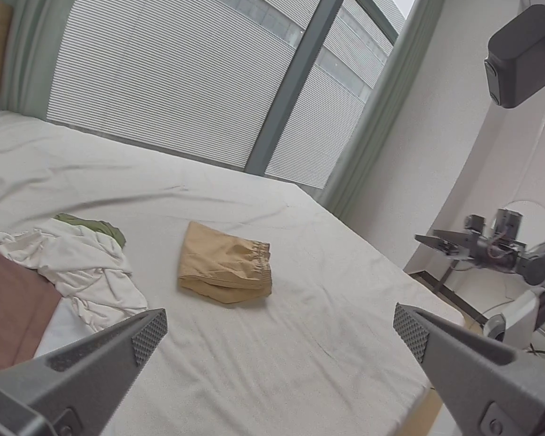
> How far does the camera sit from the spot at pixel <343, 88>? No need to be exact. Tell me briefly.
Looks like 1.73 m.
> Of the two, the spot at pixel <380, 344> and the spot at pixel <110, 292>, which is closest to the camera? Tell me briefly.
The spot at pixel <110, 292> is in front.
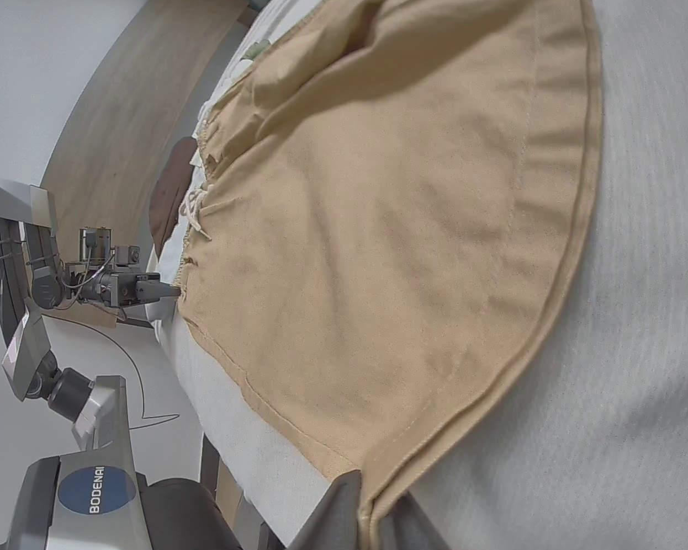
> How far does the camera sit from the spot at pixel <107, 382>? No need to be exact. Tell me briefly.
Looks like 0.40 m.
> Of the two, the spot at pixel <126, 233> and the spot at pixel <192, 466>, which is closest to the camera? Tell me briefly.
The spot at pixel <126, 233> is in front.
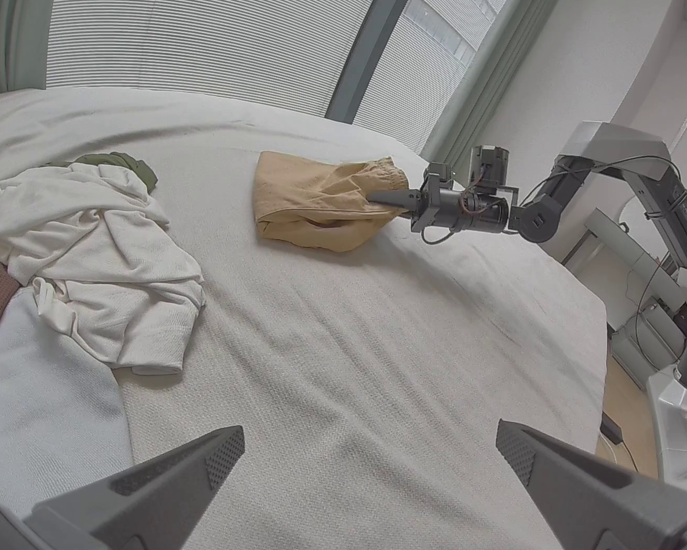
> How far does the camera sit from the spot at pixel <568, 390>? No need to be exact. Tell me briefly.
Looks like 0.31 m.
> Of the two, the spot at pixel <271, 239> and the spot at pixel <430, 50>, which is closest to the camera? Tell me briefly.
The spot at pixel <271, 239> is in front.
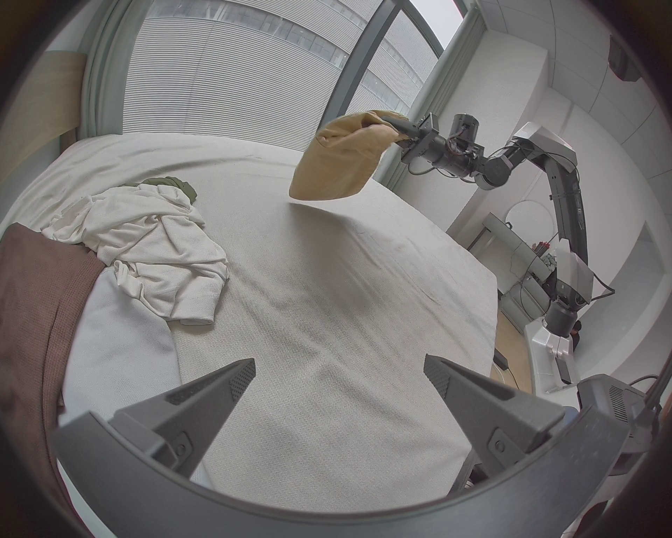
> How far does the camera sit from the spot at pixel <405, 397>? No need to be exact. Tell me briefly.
Looks like 0.19 m.
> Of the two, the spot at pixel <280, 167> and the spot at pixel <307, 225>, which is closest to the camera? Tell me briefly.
The spot at pixel <307, 225> is in front.
